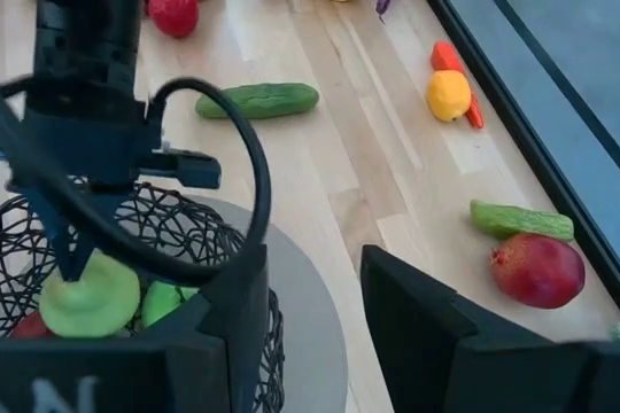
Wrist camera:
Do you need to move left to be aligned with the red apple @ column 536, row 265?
Nope.
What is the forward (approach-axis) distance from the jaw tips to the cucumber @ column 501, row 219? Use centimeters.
30.4 cm.
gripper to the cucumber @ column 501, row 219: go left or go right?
Right.
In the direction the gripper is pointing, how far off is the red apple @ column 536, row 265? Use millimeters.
236 mm.
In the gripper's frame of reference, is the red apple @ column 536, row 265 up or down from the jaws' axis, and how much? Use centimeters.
Down 13.7 cm.
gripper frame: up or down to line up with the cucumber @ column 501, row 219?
Down.
